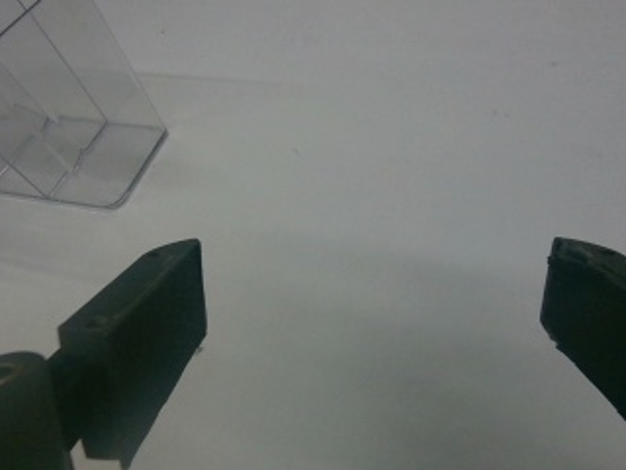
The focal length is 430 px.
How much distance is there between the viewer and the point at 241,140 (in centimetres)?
23.3

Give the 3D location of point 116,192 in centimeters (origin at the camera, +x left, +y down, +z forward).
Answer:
(10.1, -2.2, 22.4)

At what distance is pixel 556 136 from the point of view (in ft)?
0.656

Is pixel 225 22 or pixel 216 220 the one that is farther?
pixel 225 22

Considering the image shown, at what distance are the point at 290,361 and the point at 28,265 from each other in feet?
0.454

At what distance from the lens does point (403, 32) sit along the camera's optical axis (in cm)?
26.6

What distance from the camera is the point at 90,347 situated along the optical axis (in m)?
0.063

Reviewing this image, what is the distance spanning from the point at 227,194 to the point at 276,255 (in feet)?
0.150

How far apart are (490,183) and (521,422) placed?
102 mm

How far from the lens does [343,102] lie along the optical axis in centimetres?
23.7

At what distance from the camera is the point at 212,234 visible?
0.200 m

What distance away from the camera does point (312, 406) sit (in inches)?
5.91

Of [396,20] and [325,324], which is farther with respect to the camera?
[396,20]

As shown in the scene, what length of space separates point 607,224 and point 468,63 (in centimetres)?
12.2

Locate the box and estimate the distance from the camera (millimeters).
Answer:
[28, 118], 184 millimeters

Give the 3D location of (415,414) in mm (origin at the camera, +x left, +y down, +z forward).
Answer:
(-35, 61, 143)

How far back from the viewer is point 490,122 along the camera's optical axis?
21.2 cm

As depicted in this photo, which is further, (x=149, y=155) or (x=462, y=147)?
(x=149, y=155)
